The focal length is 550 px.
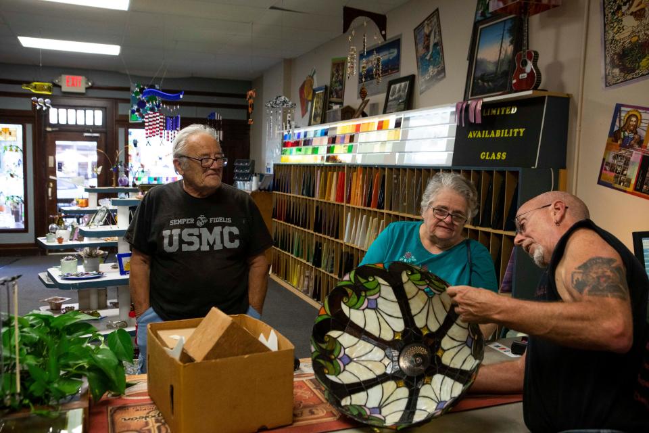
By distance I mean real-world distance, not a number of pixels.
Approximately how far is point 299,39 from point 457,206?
5675 millimetres

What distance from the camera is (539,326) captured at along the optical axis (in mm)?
1196

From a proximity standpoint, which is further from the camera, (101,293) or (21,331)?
(101,293)

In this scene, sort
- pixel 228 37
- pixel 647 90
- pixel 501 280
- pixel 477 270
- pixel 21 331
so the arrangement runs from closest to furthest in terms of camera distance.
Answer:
pixel 21 331, pixel 477 270, pixel 647 90, pixel 501 280, pixel 228 37

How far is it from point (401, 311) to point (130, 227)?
4.91 ft

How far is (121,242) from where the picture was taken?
5.07m

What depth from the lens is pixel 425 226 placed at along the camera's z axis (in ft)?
7.67

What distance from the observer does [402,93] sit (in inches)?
217

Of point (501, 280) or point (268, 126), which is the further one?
point (268, 126)

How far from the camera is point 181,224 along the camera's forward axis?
246 centimetres

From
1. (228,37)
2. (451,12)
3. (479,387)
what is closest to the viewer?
(479,387)

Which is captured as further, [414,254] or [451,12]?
[451,12]

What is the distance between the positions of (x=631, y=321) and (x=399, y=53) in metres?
4.88

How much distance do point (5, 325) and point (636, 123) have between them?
3.21 metres

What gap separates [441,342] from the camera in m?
1.51

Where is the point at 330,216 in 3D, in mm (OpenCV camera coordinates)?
(65, -4, 6277)

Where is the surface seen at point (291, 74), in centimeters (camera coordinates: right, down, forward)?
(-52, -225, 875)

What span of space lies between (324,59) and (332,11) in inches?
62.3

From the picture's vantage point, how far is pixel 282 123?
8531 mm

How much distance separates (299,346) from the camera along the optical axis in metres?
5.03

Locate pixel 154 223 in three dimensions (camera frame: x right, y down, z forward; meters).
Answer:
(-0.76, 0.03, 2.47)

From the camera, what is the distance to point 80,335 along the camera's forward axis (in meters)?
1.51

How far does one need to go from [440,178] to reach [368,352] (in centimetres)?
107
